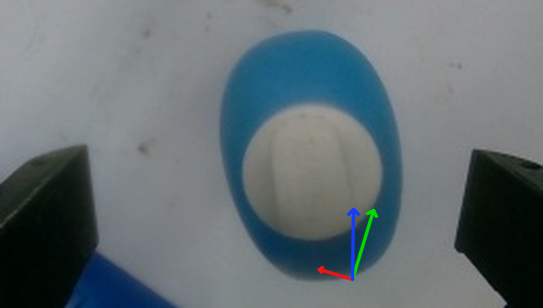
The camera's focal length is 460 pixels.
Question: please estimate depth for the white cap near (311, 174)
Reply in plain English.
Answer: It's roughly 4.0 in from the lens.

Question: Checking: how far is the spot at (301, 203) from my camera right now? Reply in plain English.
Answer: Close to 4.1 in.

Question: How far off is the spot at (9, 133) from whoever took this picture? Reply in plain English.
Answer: Estimated at 12.1 in.

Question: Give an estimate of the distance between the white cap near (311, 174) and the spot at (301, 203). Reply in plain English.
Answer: Close to 0.3 in.

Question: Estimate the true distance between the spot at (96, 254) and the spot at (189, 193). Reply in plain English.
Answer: Looks like 3.3 in.

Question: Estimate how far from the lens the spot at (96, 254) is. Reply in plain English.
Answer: Its depth is about 12.6 in.

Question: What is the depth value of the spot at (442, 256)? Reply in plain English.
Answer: Roughly 12.2 in from the viewpoint.

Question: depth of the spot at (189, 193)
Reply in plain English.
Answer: I'd say 12.2 in.

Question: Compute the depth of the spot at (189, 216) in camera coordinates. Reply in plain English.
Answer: That's 12.3 in.

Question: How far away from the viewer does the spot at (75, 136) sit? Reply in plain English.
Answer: Estimated at 12.0 in.

